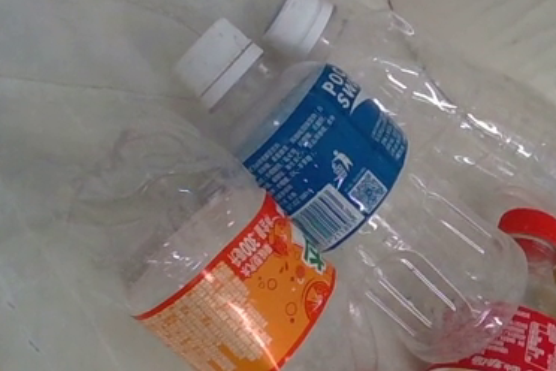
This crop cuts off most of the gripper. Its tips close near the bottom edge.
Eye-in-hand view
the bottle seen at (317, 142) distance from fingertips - 0.118m.
